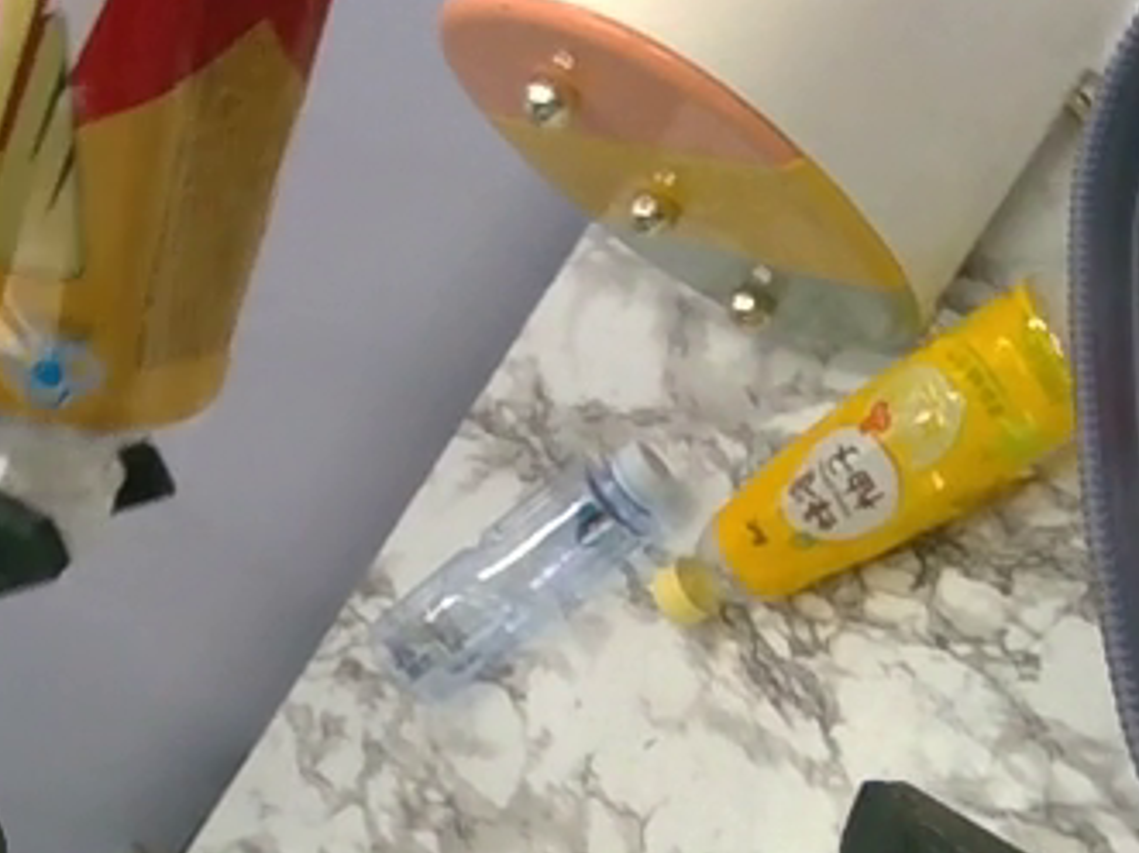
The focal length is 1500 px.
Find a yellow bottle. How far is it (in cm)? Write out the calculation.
Position in the image: (961, 417)
Edges: (823, 420), (910, 540)
Size in pixels = √((910 - 823)² + (540 - 420)²) = 148 px
True size ≈ 6.1 cm
Distance from the camera = focal length · true size / size in pixels = 1500 · 6.1 / 148 = 61.8 cm
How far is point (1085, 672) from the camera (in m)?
0.572
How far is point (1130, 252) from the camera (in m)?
0.275
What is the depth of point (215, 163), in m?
0.256
